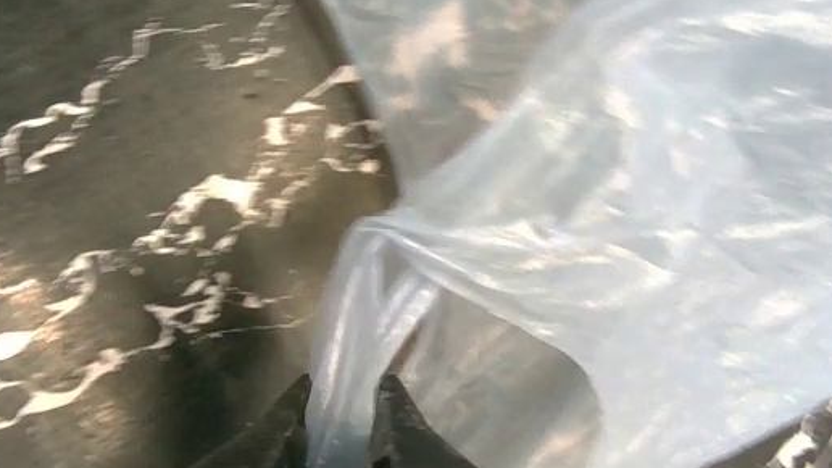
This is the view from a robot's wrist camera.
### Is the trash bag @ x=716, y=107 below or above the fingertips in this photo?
Above

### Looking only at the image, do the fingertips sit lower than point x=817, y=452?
No

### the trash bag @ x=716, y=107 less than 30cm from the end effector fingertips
Yes

